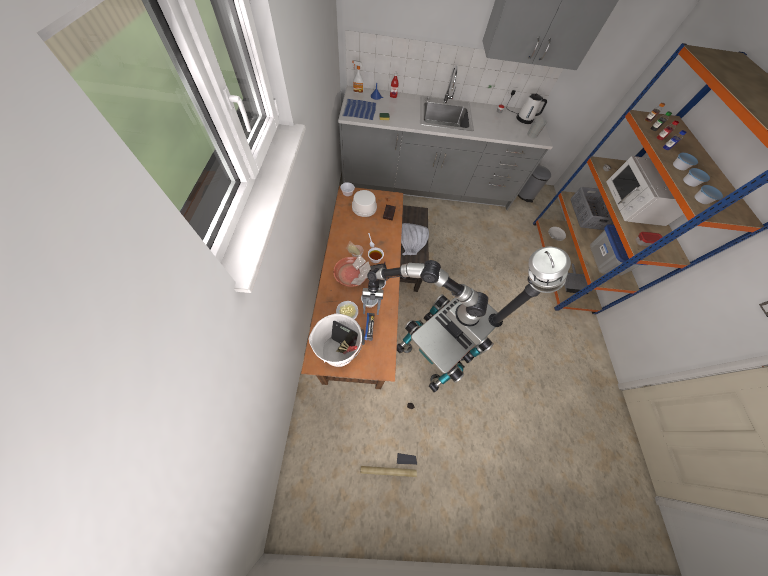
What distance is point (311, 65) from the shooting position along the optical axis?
1.807 m

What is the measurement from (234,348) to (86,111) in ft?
2.817

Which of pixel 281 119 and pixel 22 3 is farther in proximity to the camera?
pixel 281 119

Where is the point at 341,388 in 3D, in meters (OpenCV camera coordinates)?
(-0.361, 0.854, 2.326)

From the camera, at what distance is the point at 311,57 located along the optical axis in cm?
179.0

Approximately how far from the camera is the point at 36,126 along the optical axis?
422 mm

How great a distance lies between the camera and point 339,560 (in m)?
1.785

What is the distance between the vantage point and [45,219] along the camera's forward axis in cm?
44.5

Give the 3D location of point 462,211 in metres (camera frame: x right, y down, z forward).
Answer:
(0.983, -0.958, 3.426)

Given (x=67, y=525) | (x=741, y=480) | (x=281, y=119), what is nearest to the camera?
(x=67, y=525)

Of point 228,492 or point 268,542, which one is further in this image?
point 268,542

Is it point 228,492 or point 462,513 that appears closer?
point 228,492

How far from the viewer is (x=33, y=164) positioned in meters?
0.423

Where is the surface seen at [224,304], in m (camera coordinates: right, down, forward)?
(-0.594, 0.061, 1.019)

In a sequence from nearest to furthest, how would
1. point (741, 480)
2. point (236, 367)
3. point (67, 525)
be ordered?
point (67, 525)
point (236, 367)
point (741, 480)

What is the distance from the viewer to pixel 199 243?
2.755 ft

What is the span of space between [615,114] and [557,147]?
56.6 centimetres

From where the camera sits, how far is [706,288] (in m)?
1.957

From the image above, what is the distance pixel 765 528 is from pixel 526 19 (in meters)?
3.646

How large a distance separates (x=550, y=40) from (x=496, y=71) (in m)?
0.563

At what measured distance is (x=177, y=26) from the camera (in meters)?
0.786

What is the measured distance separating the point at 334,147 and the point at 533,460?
11.255 feet

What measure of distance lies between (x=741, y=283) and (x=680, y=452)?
1277 millimetres
